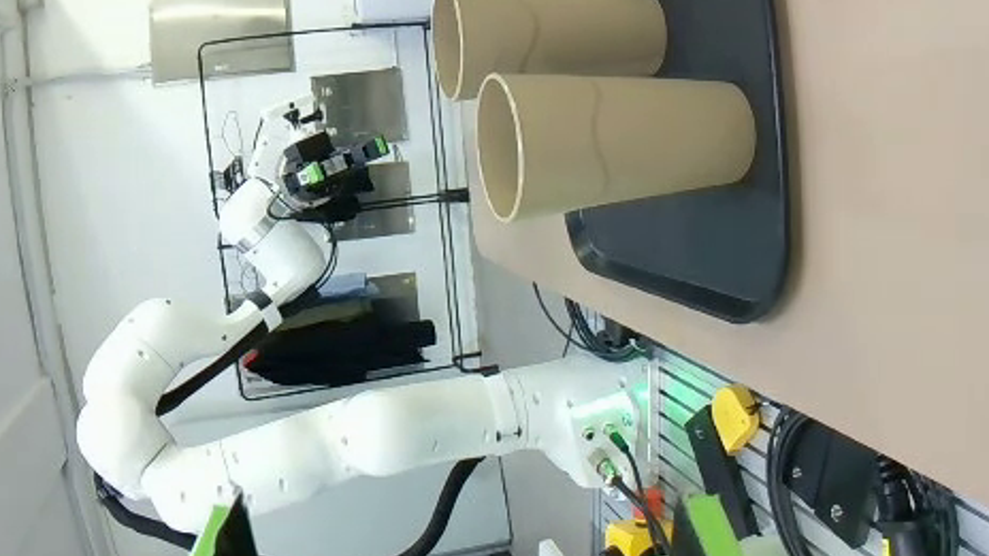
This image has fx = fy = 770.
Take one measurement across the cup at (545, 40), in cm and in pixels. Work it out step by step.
Physical span ≈ 17.1 cm
Edge pixels: (433, 40), (666, 40)
Span in the image = 666 - 433 = 233 px
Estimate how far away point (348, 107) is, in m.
4.146
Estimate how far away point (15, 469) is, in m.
3.225
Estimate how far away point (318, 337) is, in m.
4.047
